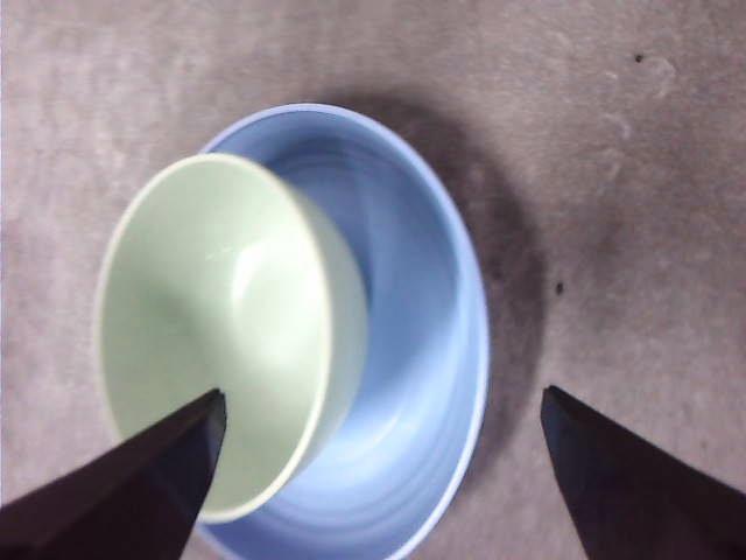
To reach the bowl near (231, 291), the blue plate near (387, 475) would have to move horizontally in the image, toward the left.
the on-screen vertical direction for getting the bowl near (231, 291) to the blue plate near (387, 475) is down
